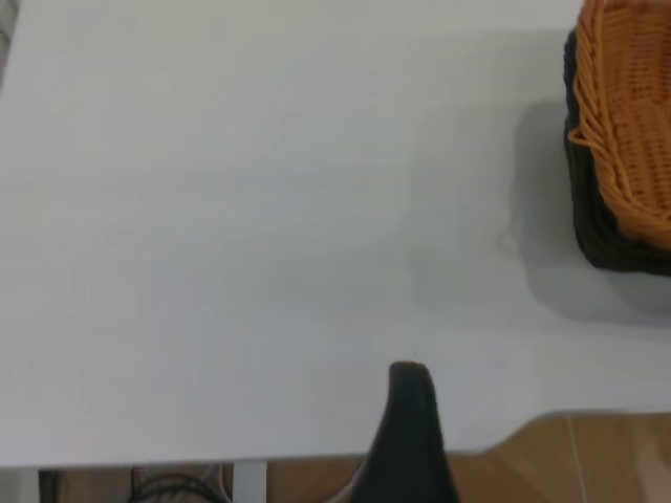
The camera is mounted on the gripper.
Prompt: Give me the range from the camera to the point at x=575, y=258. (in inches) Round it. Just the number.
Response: 20

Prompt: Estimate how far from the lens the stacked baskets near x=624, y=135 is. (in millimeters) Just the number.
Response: 495

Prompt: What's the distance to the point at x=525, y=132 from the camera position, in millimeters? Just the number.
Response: 561

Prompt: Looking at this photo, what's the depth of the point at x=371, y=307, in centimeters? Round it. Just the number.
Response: 50

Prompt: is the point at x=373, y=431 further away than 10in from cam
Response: yes

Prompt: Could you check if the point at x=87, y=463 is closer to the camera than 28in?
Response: yes

